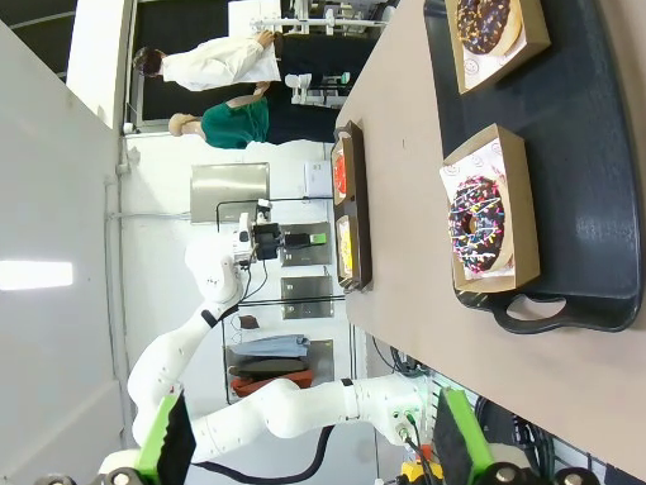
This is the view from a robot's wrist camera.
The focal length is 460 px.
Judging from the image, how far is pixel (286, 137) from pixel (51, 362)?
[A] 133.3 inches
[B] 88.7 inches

B

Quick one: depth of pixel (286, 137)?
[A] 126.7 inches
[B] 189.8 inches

A

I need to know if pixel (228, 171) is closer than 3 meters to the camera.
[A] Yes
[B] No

B

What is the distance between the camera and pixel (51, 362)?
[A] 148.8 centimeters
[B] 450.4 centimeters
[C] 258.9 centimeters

C

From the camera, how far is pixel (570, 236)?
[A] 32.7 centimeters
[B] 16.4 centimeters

A

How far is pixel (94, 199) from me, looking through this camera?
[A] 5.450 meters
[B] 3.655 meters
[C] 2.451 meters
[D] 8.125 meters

B

